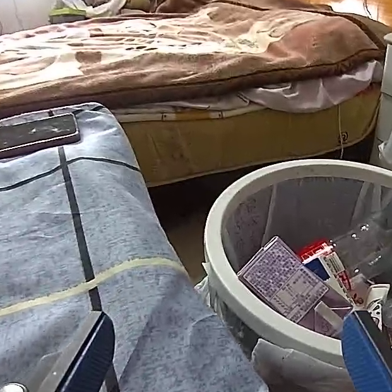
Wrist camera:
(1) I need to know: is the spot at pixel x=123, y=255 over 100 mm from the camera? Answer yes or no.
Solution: yes
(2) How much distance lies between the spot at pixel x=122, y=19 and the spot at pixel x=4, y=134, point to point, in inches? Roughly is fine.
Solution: 64 in
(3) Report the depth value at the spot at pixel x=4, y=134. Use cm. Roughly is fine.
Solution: 45 cm
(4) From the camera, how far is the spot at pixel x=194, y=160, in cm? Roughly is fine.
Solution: 90 cm
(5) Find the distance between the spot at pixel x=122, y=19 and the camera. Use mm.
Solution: 1857 mm
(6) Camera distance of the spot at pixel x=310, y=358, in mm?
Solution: 194 mm
